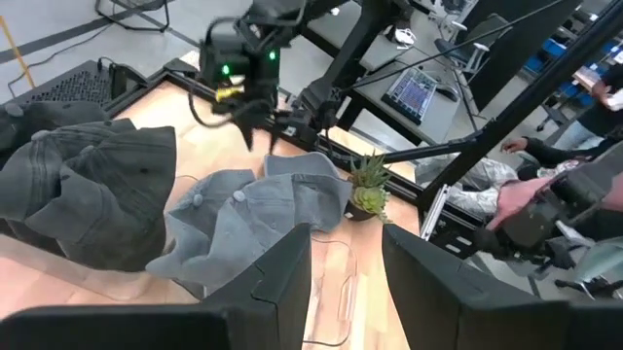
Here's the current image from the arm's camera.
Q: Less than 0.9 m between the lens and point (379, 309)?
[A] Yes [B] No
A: A
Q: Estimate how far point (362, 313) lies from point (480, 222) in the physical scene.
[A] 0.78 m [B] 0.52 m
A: B
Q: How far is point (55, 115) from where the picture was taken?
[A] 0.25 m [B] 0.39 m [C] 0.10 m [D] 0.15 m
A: B
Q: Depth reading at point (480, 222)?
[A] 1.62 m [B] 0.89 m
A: B
